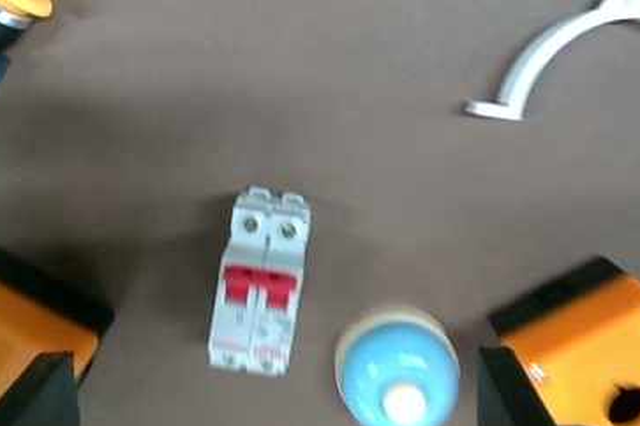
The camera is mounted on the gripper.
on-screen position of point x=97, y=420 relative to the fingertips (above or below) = Below.
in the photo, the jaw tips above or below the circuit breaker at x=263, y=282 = Below.
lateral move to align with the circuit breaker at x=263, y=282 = Left: 12 mm.
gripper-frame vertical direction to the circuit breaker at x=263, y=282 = Down.
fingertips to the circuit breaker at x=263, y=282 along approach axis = 120 mm.
